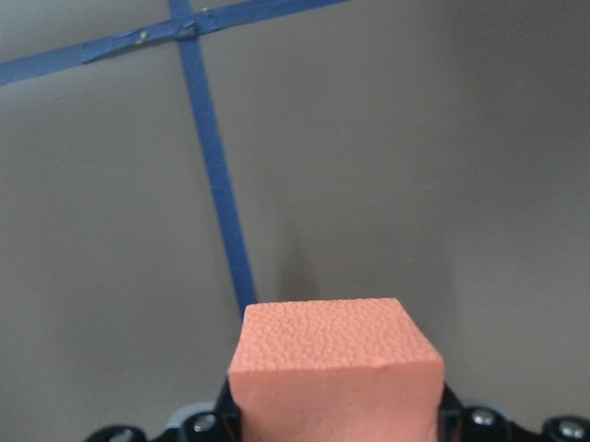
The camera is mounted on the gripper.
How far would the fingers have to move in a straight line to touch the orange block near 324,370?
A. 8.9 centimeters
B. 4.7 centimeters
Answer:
B. 4.7 centimeters
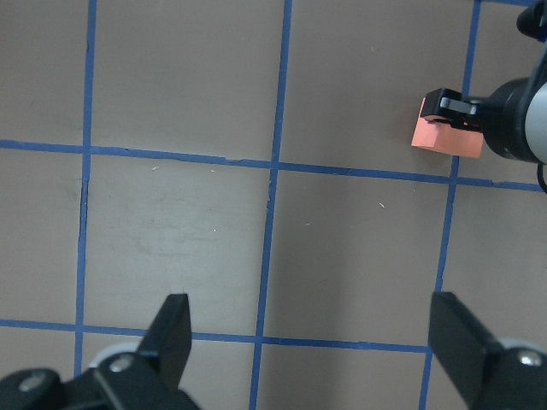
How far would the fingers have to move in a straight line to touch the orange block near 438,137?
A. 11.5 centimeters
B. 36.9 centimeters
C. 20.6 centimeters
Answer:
B. 36.9 centimeters
